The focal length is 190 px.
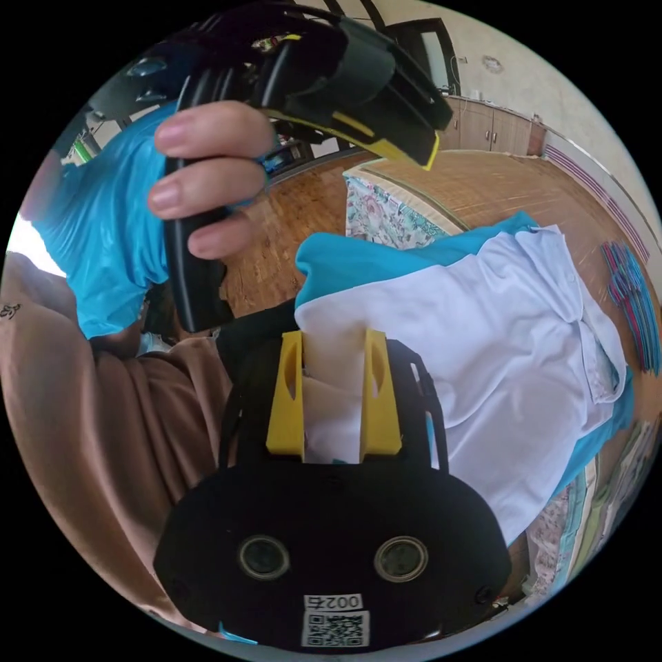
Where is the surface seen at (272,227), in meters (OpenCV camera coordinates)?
(-0.558, -0.970, 1.562)

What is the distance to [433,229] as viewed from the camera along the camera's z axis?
37.1 cm

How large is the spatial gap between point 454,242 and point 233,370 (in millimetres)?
401

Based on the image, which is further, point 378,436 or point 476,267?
point 476,267

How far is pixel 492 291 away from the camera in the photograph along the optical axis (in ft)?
0.79

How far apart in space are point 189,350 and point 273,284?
1100 mm

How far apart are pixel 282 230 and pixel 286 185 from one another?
1.16m

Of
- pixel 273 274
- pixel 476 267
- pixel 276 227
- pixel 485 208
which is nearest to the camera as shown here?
pixel 476 267

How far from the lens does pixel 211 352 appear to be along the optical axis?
0.20 m

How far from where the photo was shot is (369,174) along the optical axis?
52.5cm

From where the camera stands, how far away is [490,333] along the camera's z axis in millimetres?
211

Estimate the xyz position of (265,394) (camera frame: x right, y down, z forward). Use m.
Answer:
(-0.029, 0.025, 0.076)

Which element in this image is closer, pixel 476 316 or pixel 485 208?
pixel 476 316

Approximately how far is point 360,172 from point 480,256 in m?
0.56

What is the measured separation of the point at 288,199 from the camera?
177.3cm

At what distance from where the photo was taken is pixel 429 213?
377 mm

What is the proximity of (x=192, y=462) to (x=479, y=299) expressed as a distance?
36.8 cm

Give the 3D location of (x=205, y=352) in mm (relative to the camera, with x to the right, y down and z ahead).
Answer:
(-153, 23, 201)

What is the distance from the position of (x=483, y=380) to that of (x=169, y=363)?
35.1cm

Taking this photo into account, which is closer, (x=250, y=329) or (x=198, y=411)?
(x=198, y=411)

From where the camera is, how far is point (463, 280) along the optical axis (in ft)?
0.75

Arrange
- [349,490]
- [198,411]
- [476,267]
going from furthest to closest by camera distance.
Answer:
[476,267] → [198,411] → [349,490]

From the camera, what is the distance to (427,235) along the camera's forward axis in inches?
15.54
